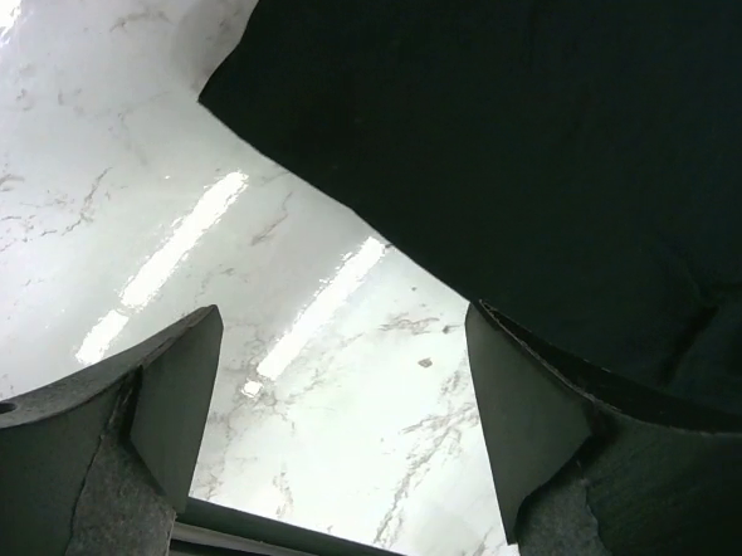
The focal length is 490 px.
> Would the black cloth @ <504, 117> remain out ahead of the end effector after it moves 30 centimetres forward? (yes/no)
No
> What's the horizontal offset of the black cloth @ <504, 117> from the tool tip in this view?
8.4 centimetres right
